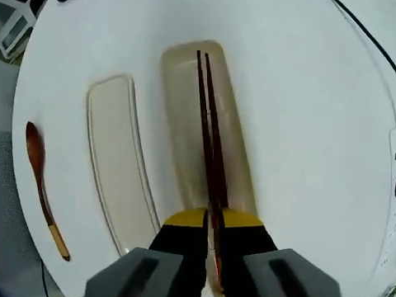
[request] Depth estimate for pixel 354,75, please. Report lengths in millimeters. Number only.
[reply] 131
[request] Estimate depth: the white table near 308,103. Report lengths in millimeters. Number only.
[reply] 137
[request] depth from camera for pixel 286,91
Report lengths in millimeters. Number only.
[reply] 138
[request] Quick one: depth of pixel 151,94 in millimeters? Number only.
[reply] 146
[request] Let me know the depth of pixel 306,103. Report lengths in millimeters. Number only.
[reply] 137
